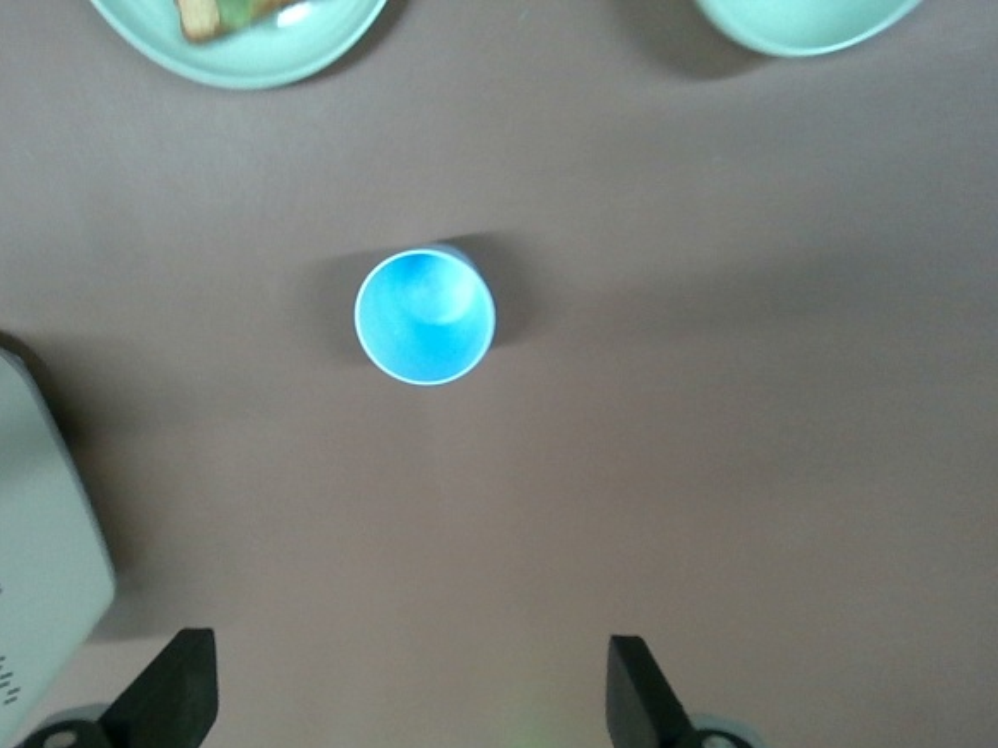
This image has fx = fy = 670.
Depth reading at the pale green bowl located at (x=770, y=26)?
Answer:
~35.2 centimetres
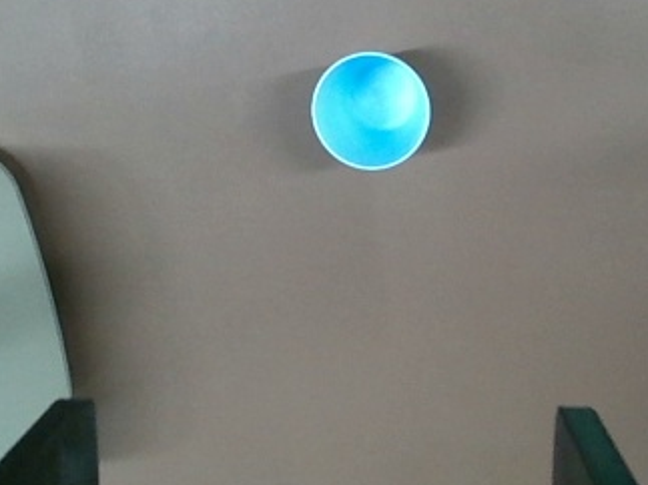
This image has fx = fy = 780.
Depth reading at the blue cup located at (x=372, y=107)?
Answer:
~58.0 centimetres
